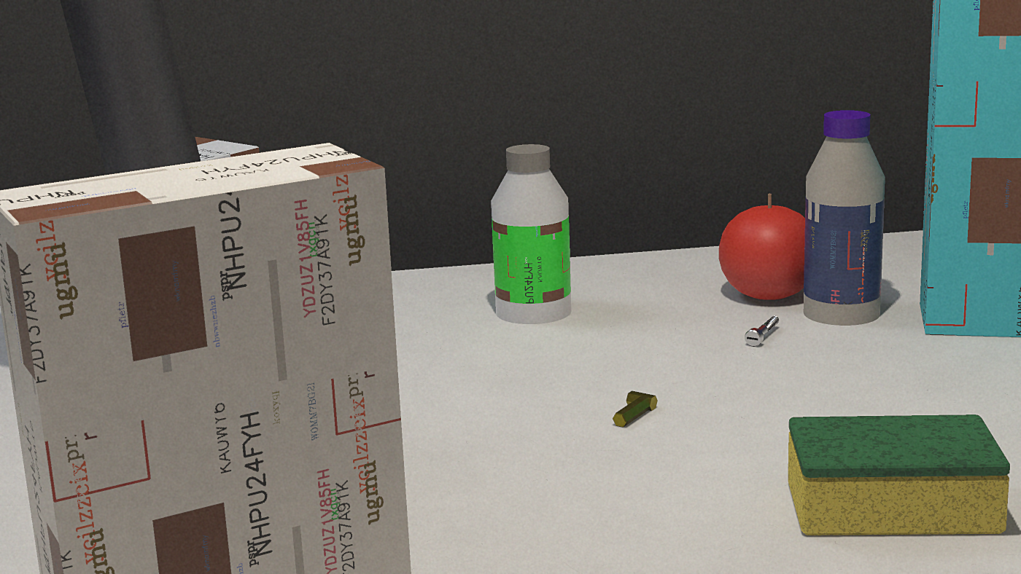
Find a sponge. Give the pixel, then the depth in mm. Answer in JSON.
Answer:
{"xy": [897, 475], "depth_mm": 720}

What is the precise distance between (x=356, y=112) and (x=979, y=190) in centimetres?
52.5

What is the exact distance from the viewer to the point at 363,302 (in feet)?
2.08

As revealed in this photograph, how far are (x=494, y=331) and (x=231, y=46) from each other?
1.193ft

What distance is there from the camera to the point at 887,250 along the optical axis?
46.77 inches

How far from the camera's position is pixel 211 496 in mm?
623

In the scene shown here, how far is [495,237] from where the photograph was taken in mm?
1049

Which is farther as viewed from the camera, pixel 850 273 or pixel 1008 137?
pixel 850 273

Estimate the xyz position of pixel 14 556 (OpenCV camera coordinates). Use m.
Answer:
(-0.244, 0.133, 0.747)

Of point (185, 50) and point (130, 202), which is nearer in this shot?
point (130, 202)

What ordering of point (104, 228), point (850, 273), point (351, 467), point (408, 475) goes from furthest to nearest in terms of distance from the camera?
point (850, 273) > point (408, 475) > point (351, 467) > point (104, 228)

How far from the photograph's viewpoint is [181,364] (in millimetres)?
603

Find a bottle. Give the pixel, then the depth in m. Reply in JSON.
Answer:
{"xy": [844, 225], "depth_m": 1.002}

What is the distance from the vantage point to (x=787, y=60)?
1296 millimetres

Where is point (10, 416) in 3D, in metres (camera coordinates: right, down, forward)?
(-0.305, 0.079, 0.925)

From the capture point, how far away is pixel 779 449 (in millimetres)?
833

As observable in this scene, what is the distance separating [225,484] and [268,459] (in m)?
0.02

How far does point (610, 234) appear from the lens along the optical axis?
4.331 feet

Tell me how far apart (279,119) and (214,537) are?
0.67 meters
